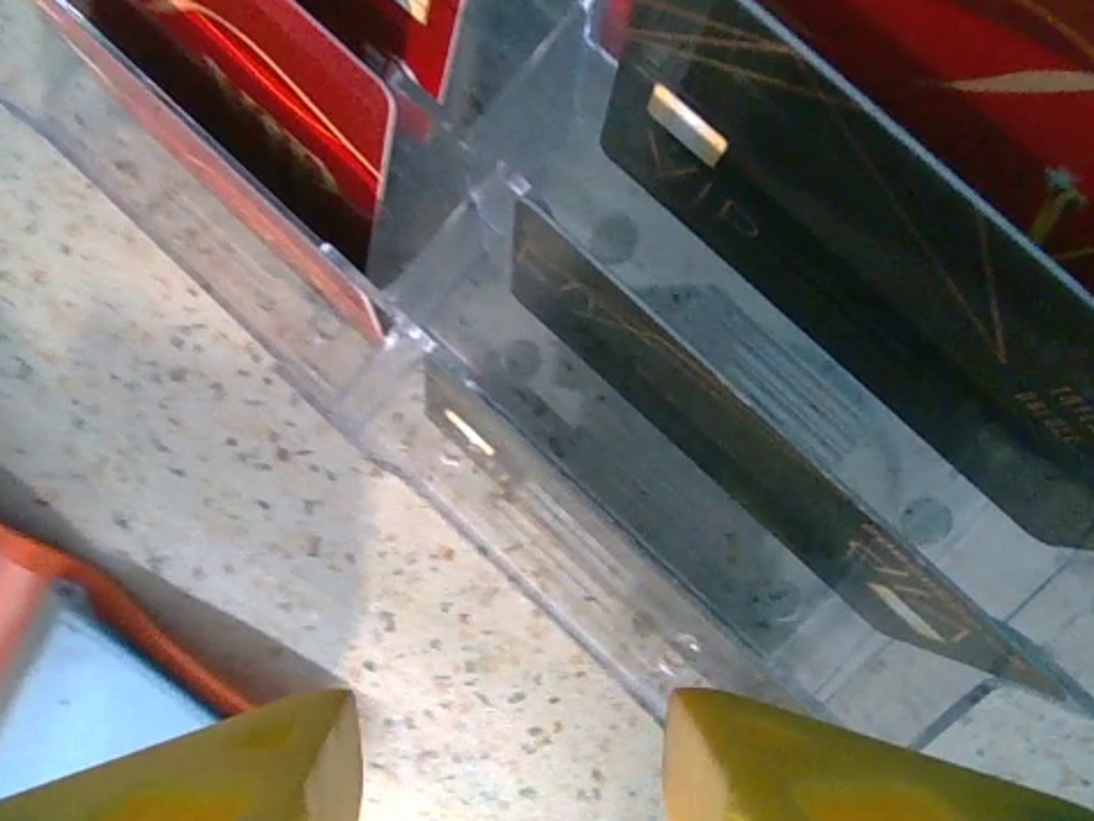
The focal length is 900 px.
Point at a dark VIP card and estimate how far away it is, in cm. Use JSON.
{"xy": [853, 553], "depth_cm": 12.2}
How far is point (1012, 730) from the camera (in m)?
0.173
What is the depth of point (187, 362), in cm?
19.4
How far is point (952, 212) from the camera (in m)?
0.082
